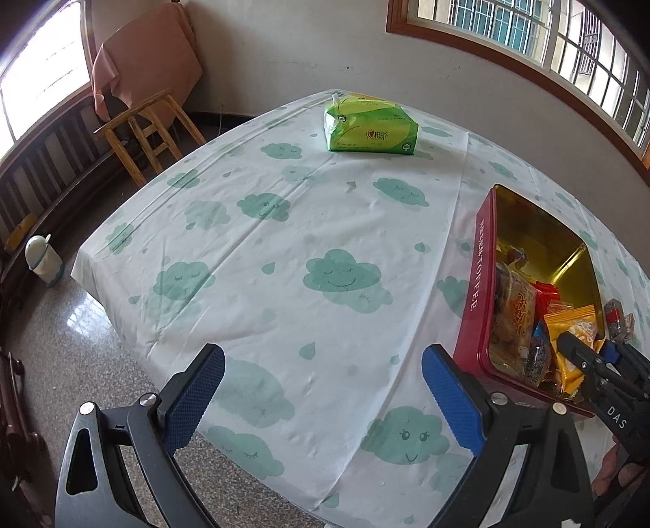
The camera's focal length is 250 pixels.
Query: between the tin at column 473, row 276 and the surface at column 213, row 134 which is further from camera
Result: The surface at column 213, row 134
Query: What's the depth of the green tissue pack at column 370, row 130 in this frame? Roughly is fine. Write numbers in words.
Result: Thirty-one centimetres
Query: what depth is the cloud-print tablecloth at column 284, row 252 at
Roughly is fine. Write numbers in words.
Result: Twenty-three centimetres
Query: Find the distance between the surface at column 512, row 205 and the camera. Roughly is fine. Write numbers in words.
Result: Twenty-four centimetres
Query: From where this photo was taken, how far away is the surface at column 186, row 332? Roughly is fine. Write numbers in words.
Result: Eighteen centimetres
Query: Which would the camera see as farther away: the surface at column 473, row 255 or the wooden stool at column 142, row 130?
Result: The wooden stool at column 142, row 130
Query: What's the distance to the surface at column 308, row 108 from the camera position? Roughly is fine. Write numbers in words.
Result: Forty-five centimetres
